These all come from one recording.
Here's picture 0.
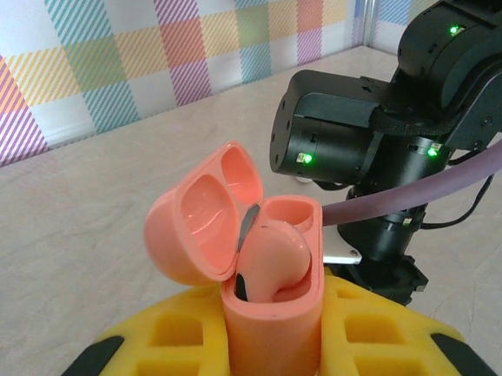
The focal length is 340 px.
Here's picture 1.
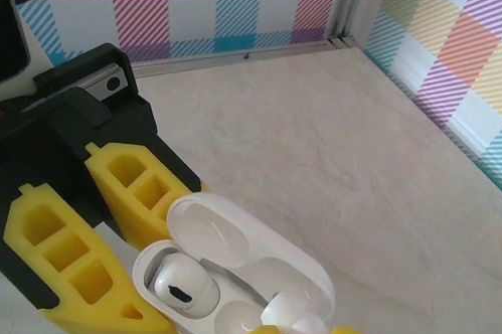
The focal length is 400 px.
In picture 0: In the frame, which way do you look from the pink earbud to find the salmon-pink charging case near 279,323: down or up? Down.
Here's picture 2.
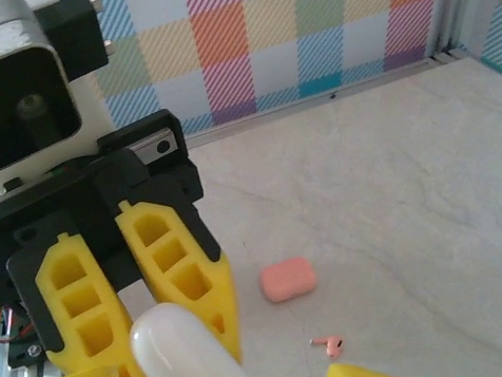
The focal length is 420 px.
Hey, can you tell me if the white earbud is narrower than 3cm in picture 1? Yes.
